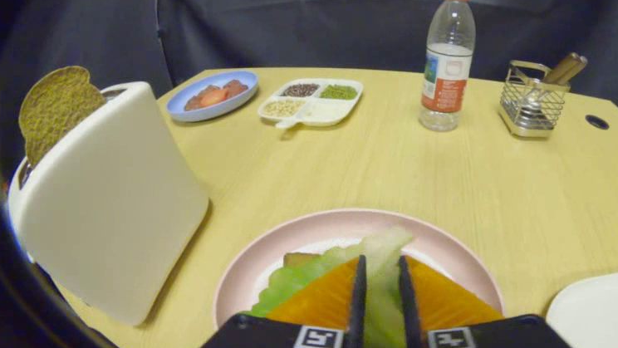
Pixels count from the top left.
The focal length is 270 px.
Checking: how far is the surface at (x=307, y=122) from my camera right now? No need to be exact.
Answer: ~40 cm.
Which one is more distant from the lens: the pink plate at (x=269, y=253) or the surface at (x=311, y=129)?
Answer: The surface at (x=311, y=129).
